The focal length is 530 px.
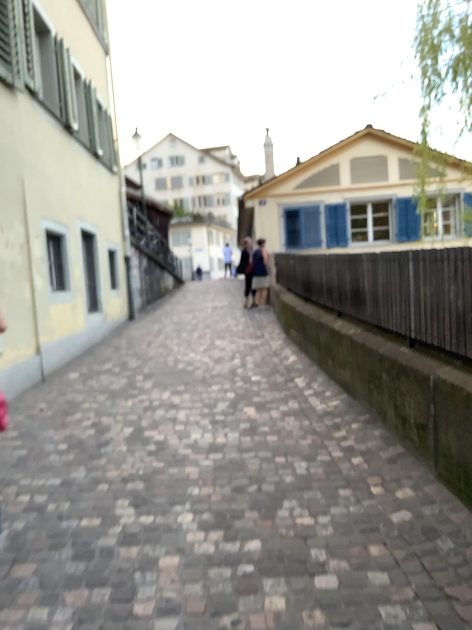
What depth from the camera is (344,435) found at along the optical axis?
3830 mm

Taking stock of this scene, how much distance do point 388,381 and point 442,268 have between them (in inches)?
41.5

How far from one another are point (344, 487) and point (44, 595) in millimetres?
1663

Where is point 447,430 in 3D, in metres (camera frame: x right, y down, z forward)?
(1.18, 0.68, 2.95)

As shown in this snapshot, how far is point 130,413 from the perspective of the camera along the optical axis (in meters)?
4.49

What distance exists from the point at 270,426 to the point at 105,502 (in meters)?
1.53

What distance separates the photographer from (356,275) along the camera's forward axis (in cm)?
473

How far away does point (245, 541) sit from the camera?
8.30 feet

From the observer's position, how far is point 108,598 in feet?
7.08

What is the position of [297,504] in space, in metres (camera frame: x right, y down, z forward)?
(0.34, 1.06, 2.88)

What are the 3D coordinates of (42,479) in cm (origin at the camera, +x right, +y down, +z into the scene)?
(-118, 105, 325)

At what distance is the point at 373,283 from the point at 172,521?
8.07ft

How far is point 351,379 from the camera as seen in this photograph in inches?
187

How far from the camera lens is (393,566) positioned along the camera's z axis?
91.2 inches

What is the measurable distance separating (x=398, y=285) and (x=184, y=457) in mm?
1886

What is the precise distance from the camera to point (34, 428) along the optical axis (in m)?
4.16

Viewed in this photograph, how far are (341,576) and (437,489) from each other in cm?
93

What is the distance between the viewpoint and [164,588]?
221cm
